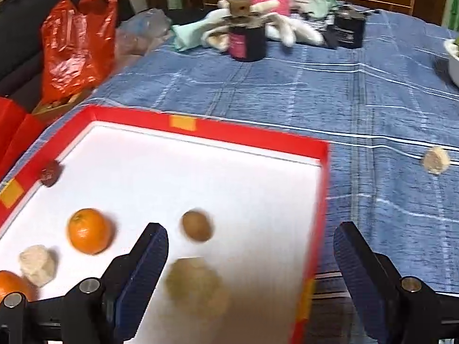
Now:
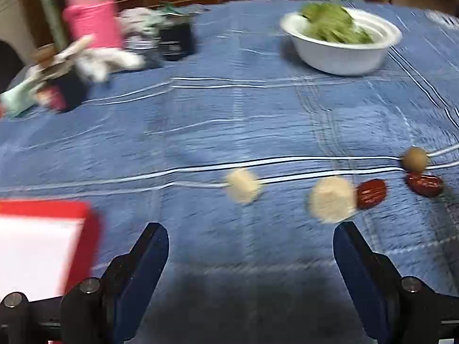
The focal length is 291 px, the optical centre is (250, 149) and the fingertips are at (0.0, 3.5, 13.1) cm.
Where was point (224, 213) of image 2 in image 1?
[421, 176]
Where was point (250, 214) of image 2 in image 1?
[438, 182]
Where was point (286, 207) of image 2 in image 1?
out of view
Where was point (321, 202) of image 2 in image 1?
out of view
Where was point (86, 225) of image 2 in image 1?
[324, 162]
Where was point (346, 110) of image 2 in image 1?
out of view
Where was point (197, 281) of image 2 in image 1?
[411, 219]
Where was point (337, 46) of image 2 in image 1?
out of view
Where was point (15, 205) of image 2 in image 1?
[226, 127]
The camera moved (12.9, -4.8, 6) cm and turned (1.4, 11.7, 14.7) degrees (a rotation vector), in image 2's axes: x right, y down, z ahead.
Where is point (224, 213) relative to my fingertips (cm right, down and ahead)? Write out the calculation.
Match in image 1: (421, 176)
Lens distortion: too large to triangulate
Estimated depth ≈ 20.3 cm
Right of the camera = (x - centre x) · depth / focal length = (224 - 250) · 20.3 / 291 = -1.8 cm
Down from the camera = (y - centre y) · depth / focal length = (213 - 149) · 20.3 / 291 = 4.5 cm
Offset = (right, down, depth) - fingertips = (-1.8, 4.5, 20.3) - (0.0, 3.5, 13.1) = (-1.8, 1.0, 7.2) cm
Is that point where the fingertips would close? no
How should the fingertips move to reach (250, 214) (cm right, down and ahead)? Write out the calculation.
Match in image 1: (438, 182)
Lens distortion: too large to triangulate
Estimated depth ≈ 20.1 cm
Right of the camera = (x - centre x) · depth / focal length = (250 - 250) · 20.1 / 291 = 0.0 cm
Down from the camera = (y - centre y) · depth / focal length = (214 - 149) · 20.1 / 291 = 4.5 cm
Offset = (right, down, depth) - fingertips = (0.0, 4.5, 20.1) - (0.0, 3.5, 13.1) = (0.0, 1.0, 7.0) cm
Is that point where the fingertips would close? no
